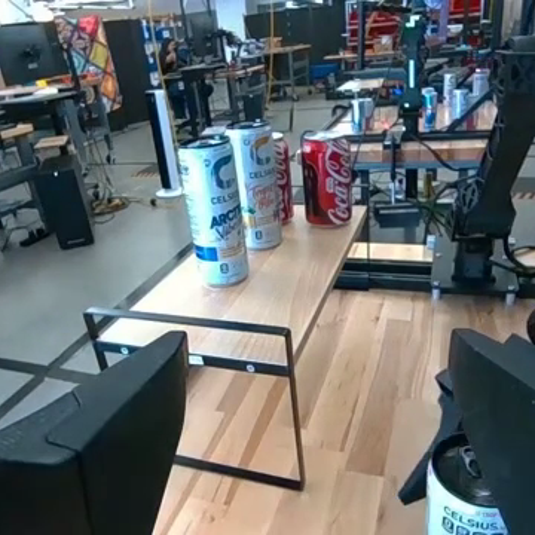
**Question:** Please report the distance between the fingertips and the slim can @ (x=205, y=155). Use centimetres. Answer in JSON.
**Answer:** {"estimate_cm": 39.7}

